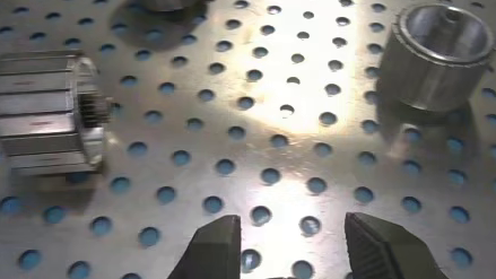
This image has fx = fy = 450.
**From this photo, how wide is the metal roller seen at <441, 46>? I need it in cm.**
3.5 centimeters

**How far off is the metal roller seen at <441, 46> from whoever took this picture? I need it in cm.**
16.8 centimeters

